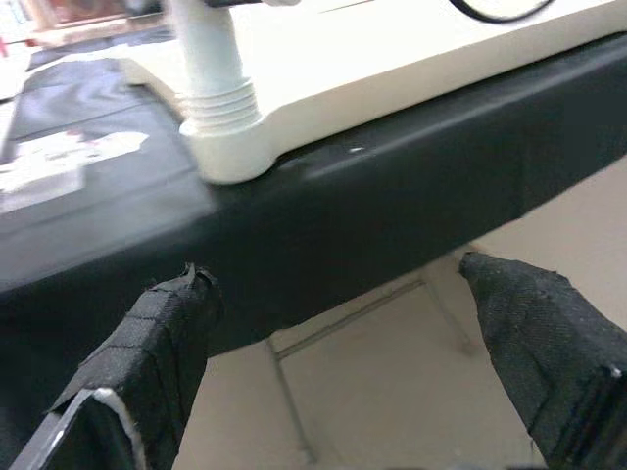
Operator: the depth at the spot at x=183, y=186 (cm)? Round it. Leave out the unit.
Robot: 26
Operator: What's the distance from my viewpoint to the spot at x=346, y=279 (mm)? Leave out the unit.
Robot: 284
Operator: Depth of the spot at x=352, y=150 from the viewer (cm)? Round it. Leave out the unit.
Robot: 27
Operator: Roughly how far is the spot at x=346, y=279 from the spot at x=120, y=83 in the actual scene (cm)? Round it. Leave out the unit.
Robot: 42
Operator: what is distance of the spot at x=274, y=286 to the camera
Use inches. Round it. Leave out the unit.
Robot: 10
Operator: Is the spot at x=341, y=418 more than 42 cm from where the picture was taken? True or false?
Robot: true
